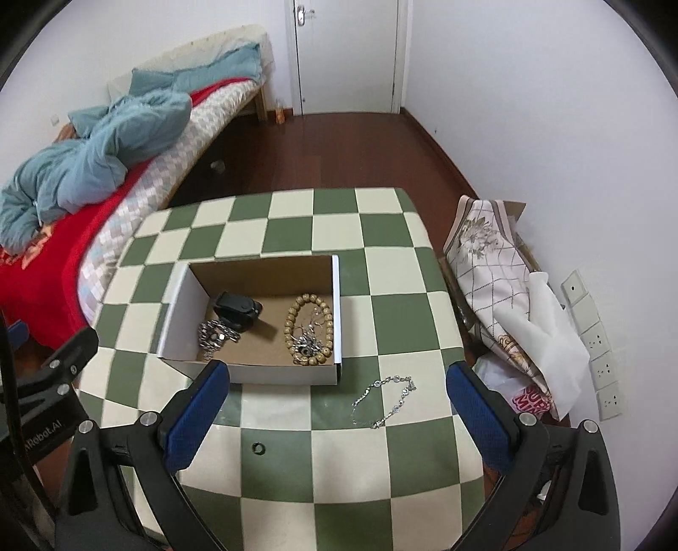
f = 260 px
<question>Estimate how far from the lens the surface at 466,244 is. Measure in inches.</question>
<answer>I'd estimate 26.0 inches.</answer>
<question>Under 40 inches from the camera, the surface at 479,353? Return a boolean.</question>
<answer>True</answer>
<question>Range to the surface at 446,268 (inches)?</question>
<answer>Depth: 31.4 inches.</answer>
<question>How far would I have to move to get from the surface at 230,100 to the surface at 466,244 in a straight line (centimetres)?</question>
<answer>~129.8 centimetres</answer>
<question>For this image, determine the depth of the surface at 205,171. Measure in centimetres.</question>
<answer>Somewhere near 139.9 centimetres.</answer>
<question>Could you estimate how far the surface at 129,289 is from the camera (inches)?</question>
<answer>13.4 inches, roughly.</answer>
